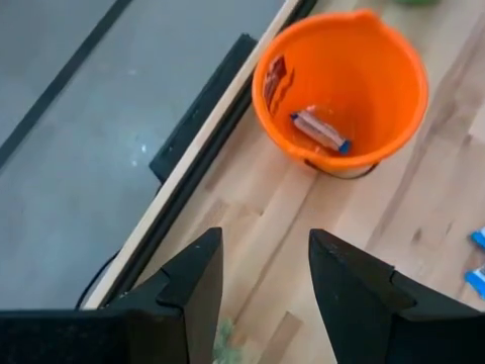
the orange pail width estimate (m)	0.168
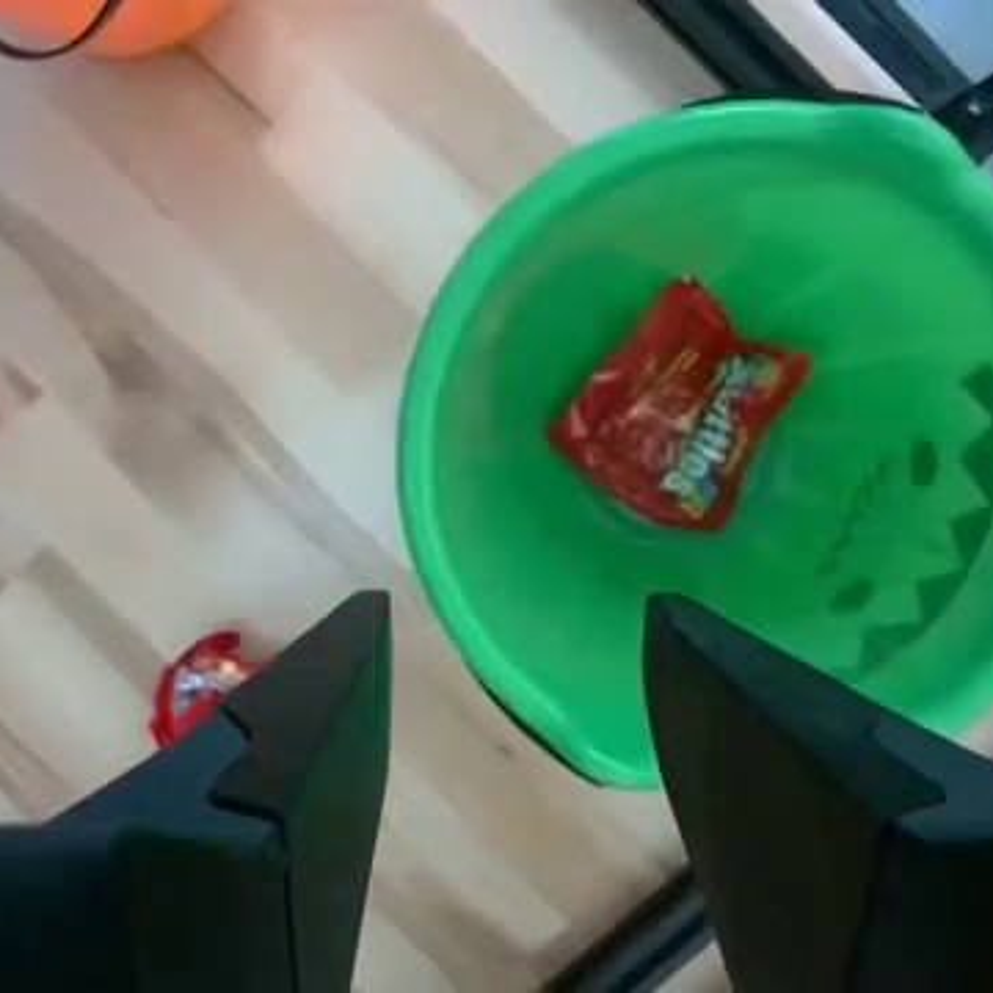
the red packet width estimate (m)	0.063
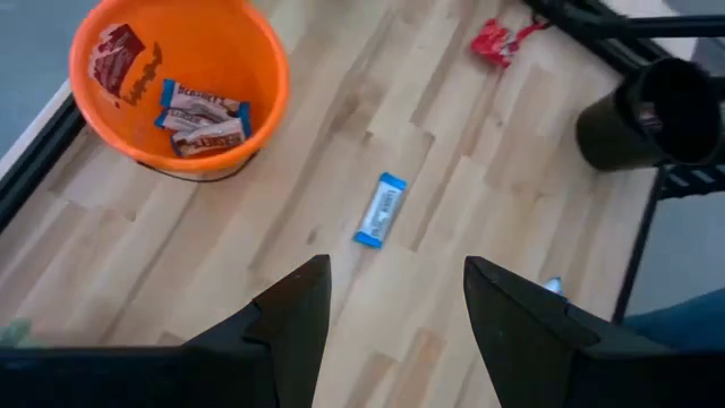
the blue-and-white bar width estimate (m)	0.037
